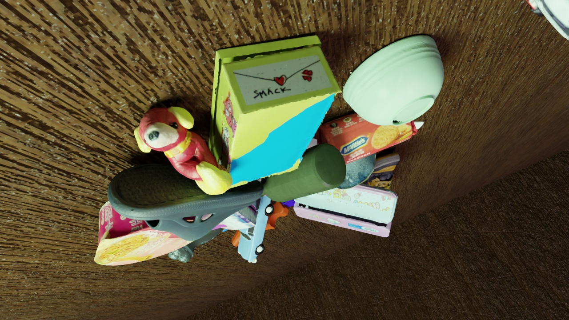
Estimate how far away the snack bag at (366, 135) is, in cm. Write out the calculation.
Edges: (316, 137), (417, 123)
Actual size across the line of sight ≈ 17.2 cm
Size in pixels = √((417 − 316)² + (137 − 123)²) = 102 px
Focal length ≈ 410 px
Depth = focal length × actual size ÷ size in pixels = 410 × 17.2 ÷ 102 = 69.1 cm
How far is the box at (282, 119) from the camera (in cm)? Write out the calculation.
Edges: (274, 40), (274, 175)
Actual size across the line of sight ≈ 16.9 cm
Size in pixels = 175 − 40 = 135 px
Depth = focal length × actual size ÷ size in pixels = 410 × 16.9 ÷ 135 = 51.3 cm
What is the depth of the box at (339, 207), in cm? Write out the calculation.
Edges: (294, 200), (391, 223)
Actual size across the line of sight ≈ 21.1 cm
Size in pixels = √((391 − 294)² + (223 − 200)²) = 100 px
Depth = focal length × actual size ÷ size in pixels = 410 × 21.1 ÷ 100 = 86.5 cm
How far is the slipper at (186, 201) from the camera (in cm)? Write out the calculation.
Edges: (112, 179), (252, 204)
Actual size across the line of sight ≈ 20.7 cm
Size in pixels = √((252 − 112)² + (204 − 179)²) = 142 px
Depth = focal length × actual size ÷ size in pixels = 410 × 20.7 ÷ 142 = 59.8 cm
